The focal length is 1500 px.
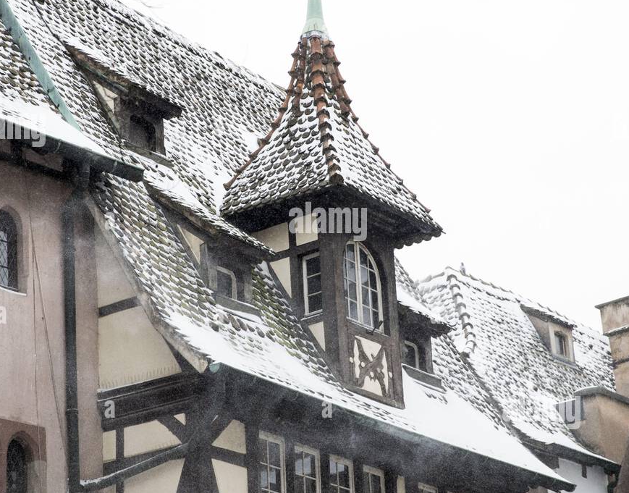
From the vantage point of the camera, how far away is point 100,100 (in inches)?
821

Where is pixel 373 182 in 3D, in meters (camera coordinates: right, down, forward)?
(0.85, -0.93, 21.70)

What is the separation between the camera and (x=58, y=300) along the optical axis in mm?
17805

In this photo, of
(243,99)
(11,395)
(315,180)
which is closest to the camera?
(11,395)

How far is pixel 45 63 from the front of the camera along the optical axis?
2002 centimetres

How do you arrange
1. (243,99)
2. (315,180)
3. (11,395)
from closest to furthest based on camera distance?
1. (11,395)
2. (315,180)
3. (243,99)

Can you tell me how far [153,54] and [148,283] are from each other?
7.41 m

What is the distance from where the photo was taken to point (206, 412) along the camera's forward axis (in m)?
17.2

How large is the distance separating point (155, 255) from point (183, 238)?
3.41ft

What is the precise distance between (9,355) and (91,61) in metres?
5.62

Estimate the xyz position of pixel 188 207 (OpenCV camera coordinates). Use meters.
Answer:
(-1.64, -0.51, 19.58)

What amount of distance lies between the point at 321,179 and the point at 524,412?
34.8ft

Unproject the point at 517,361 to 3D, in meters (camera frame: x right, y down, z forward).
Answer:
(4.33, 2.45, 31.84)

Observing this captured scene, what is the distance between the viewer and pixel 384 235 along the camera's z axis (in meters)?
22.0

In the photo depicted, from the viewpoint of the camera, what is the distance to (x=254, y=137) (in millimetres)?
24771

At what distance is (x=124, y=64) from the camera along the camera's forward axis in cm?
2256

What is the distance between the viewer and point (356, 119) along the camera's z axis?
23.1 metres

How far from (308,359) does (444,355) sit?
624 cm

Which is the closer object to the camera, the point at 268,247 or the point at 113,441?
the point at 113,441

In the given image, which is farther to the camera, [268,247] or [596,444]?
[596,444]

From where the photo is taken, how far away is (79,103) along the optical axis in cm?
1999

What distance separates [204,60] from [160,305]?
9456 millimetres

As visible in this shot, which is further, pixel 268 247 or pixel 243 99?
pixel 243 99
